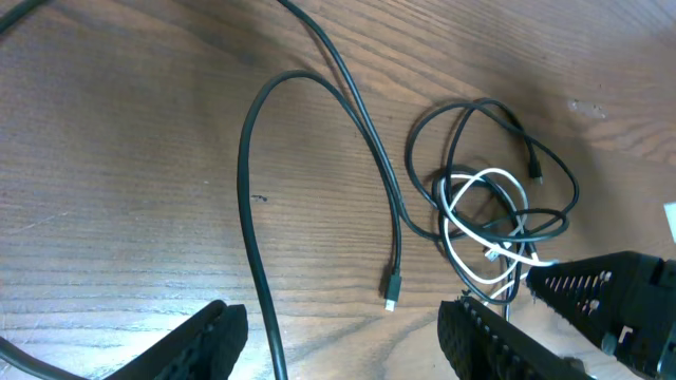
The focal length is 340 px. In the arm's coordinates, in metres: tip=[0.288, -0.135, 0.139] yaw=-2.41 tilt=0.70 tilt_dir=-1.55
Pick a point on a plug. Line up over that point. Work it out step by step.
Plug: pixel (395, 278)
Spot straight below the gripper: (229, 252)
Error right in the picture ≈ 0.128 m
Error up in the picture ≈ -0.025 m
Picture right, in the arm's axes = (cos(yaw), sin(yaw)) = (cos(-2.41), sin(-2.41)) = (-0.744, -0.668)
Picture up, in the arm's axes = (-sin(yaw), cos(yaw)) = (0.668, -0.744)
Move = error right × picture right + error up × picture up = 0.128 × (-0.744, -0.668) + (-0.025) × (0.668, -0.744) = (-0.112, -0.067) m
Goal = tip + move = (0.288, -0.135) + (-0.112, -0.067) = (0.176, -0.202) m
Length of the move = √((-0.112)² + (-0.067)²) = 0.131 m
Already lined up (within 0.02 m)? 0.131 ≥ 0.02, so no
